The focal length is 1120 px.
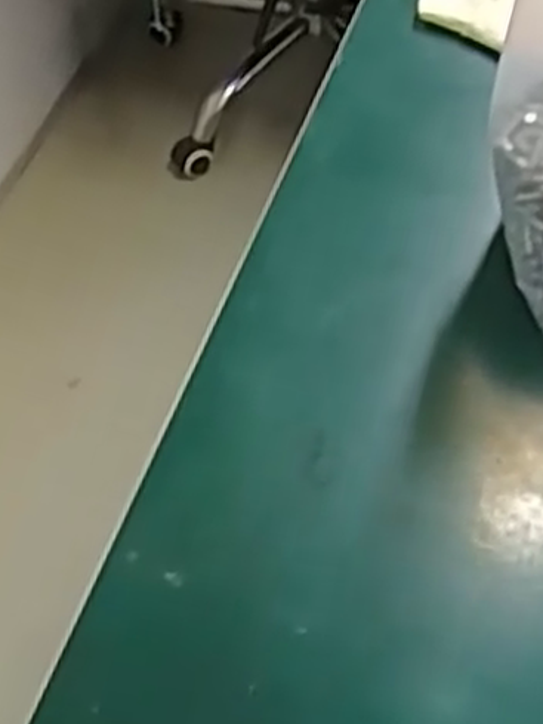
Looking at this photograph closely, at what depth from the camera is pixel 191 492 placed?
52.7 cm

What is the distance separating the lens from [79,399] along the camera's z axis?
4.911ft

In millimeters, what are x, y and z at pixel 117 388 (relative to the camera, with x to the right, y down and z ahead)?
(-198, 32, 1494)

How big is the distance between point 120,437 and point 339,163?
836 mm

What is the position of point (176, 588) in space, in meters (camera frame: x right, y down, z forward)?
(-0.040, 0.096, 0.502)

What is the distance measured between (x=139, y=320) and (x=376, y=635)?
1101 mm

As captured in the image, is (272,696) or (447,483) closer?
(272,696)

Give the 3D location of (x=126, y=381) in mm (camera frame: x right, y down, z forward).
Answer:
(-187, 23, 1496)

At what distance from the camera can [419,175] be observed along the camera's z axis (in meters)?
0.652

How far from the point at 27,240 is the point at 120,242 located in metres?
0.132

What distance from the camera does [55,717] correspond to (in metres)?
0.465

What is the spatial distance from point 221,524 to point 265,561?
1.06 inches

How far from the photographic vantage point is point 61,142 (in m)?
1.799

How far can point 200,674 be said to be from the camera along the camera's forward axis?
0.476 meters

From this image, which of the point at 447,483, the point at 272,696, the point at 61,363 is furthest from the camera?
the point at 61,363

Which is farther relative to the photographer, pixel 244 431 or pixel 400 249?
pixel 400 249

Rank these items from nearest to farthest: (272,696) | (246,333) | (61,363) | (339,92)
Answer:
(272,696) < (246,333) < (339,92) < (61,363)

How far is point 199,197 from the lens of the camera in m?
1.740

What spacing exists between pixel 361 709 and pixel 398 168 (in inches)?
12.76

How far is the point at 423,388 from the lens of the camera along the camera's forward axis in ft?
1.837

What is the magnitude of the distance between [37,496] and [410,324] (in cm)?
94.2

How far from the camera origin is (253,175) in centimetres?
173.2

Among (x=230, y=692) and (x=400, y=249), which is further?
(x=400, y=249)
